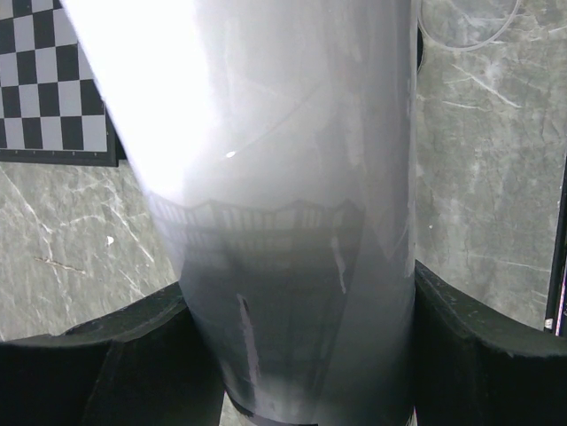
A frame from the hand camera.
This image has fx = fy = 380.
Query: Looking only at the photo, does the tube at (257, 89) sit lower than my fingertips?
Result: No.
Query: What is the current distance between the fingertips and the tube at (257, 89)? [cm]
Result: ~9.6 cm.
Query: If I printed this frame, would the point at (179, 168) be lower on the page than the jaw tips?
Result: No.
